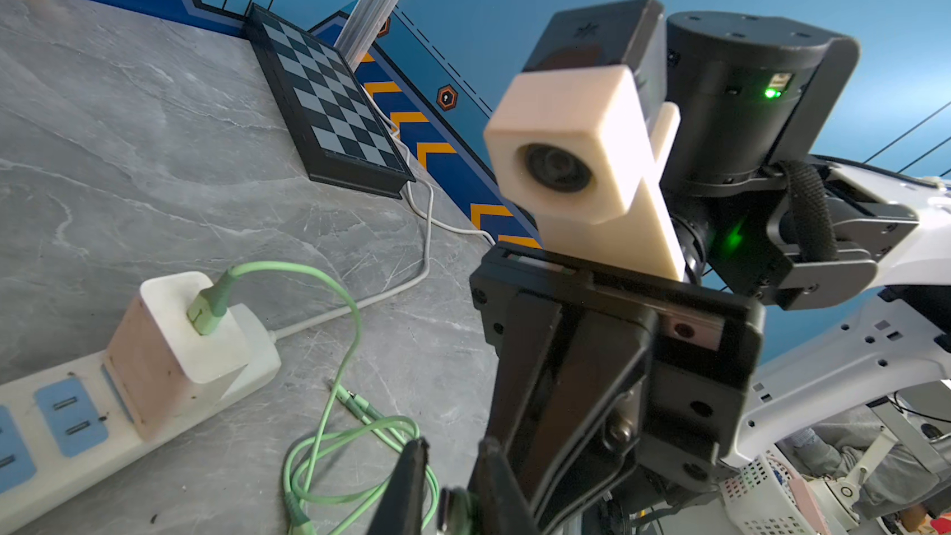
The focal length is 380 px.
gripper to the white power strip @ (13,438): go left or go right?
left
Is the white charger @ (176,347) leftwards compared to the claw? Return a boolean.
True
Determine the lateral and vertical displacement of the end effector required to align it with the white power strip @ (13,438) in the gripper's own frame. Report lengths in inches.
left 7.1; down 1.9
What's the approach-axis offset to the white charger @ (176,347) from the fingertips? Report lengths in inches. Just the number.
2.6
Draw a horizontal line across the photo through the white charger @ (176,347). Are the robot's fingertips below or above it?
Below
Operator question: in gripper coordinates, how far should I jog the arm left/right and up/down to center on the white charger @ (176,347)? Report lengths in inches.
left 4.8; down 0.9
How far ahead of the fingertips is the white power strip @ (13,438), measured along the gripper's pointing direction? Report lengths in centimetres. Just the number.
4.2
